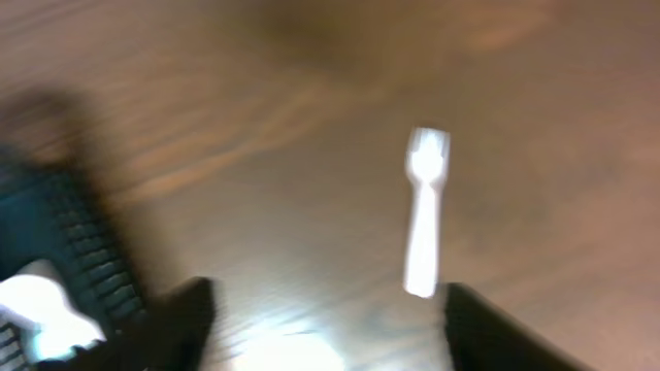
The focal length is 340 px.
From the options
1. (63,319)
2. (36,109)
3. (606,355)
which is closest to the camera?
(63,319)

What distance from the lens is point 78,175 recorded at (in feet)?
0.993

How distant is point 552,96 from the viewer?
1.099 feet

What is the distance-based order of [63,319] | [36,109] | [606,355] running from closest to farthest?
[63,319], [36,109], [606,355]

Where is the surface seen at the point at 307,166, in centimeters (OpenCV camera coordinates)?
(-1.8, -1.7, 32.3)

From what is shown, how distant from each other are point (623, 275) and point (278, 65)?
1.329 ft

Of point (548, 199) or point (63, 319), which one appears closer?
point (63, 319)

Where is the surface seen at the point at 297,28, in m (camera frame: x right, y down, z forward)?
(-0.028, -0.151, 0.323)

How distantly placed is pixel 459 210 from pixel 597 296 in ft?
0.552

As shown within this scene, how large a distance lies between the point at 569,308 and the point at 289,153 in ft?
1.055

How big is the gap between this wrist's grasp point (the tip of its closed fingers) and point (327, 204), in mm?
229

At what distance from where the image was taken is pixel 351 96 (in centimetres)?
32.5

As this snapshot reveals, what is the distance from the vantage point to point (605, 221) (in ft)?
1.105

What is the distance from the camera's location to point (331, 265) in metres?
0.323

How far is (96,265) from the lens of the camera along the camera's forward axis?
0.261 m

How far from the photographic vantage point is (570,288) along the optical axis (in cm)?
33.4

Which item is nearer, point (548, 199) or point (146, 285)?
point (146, 285)

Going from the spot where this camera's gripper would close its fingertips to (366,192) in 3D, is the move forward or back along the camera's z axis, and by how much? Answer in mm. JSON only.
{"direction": "forward", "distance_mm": 231}

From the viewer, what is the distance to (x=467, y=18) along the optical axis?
1.087 ft

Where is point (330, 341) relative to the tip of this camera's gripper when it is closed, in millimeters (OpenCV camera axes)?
(4, 118, 228)

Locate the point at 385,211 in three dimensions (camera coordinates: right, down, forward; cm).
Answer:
(5.7, 2.7, 32.6)

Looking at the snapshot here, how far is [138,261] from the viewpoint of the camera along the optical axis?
31.3cm

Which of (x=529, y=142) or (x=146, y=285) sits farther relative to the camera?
(x=529, y=142)

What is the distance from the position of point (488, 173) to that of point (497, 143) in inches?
1.24

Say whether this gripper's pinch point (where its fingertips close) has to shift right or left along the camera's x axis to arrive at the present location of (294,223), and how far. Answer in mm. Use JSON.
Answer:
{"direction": "left", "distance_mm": 31}

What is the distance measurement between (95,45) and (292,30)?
0.610ft

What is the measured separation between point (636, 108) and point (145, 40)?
493 mm
